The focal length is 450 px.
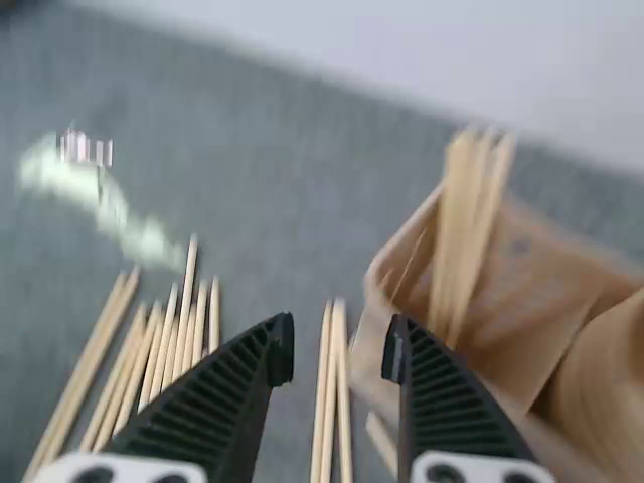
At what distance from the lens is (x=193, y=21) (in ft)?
1.466

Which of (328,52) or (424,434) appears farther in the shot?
(328,52)

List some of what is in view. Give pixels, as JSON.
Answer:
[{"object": "beige basket", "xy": [523, 302]}]

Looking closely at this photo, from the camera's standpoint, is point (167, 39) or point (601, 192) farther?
point (167, 39)

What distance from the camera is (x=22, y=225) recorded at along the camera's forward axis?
346 mm

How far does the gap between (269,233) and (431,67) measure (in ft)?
0.645

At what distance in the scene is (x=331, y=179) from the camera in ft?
1.255

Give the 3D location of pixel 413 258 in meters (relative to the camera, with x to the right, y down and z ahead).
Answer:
(0.034, 0.007, 0.192)

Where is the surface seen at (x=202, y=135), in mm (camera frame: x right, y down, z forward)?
(-114, -94, 401)

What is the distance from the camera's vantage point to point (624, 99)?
341mm

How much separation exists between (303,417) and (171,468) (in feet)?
0.757

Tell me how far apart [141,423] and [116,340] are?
0.253 metres

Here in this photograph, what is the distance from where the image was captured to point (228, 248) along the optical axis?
0.345 meters

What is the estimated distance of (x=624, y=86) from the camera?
0.333 metres

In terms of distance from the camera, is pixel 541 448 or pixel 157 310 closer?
pixel 541 448

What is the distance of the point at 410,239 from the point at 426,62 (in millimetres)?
256

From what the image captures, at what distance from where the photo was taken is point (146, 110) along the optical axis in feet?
1.355

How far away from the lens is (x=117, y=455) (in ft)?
0.240
